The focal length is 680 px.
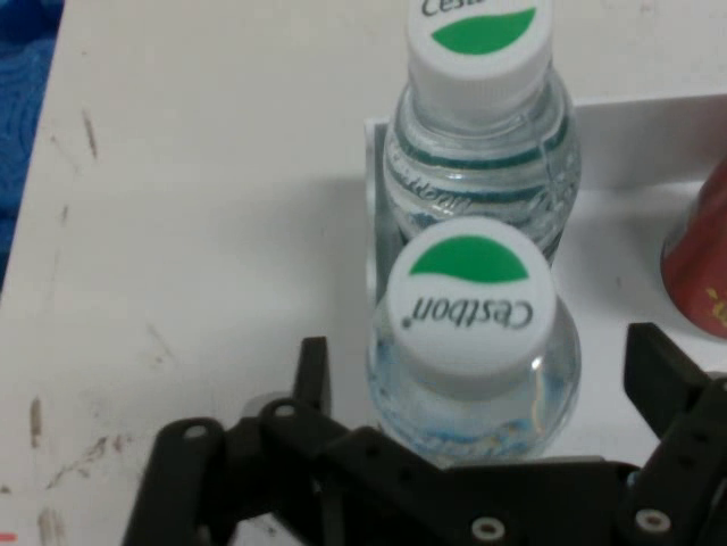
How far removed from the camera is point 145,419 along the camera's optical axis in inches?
12.94

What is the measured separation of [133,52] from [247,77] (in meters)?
0.074

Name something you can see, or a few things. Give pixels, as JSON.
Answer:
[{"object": "water bottle", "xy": [469, 302]}]

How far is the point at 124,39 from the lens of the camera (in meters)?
0.410

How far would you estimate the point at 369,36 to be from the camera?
38.5 centimetres

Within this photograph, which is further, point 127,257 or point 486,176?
point 127,257

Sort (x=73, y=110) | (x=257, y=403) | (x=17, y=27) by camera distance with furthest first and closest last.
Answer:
(x=17, y=27) > (x=73, y=110) > (x=257, y=403)

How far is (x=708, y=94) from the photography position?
0.256 meters

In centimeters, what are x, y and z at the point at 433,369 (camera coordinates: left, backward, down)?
(-1.3, -13.1, 1.8)

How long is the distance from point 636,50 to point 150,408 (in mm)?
303

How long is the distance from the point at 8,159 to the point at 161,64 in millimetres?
129

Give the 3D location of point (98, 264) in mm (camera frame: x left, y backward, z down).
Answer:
(138, -360, -4)

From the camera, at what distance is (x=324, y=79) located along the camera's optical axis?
379 millimetres

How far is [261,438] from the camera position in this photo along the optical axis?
5.37 inches

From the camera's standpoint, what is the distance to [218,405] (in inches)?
12.82

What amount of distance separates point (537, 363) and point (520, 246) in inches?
0.91

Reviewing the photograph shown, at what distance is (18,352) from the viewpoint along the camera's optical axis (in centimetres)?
35.0

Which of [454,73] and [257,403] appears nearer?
[454,73]
